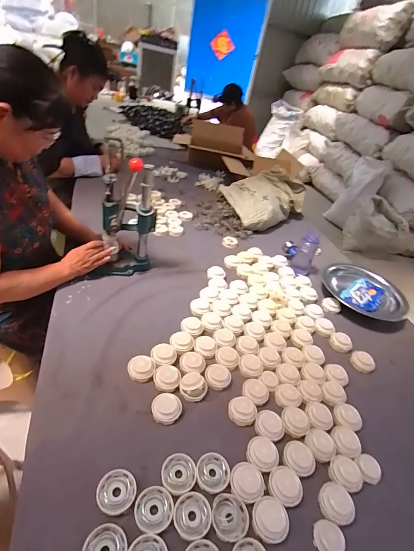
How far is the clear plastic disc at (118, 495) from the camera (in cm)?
49.9
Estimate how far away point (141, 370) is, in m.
0.678
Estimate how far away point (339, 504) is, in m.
0.533
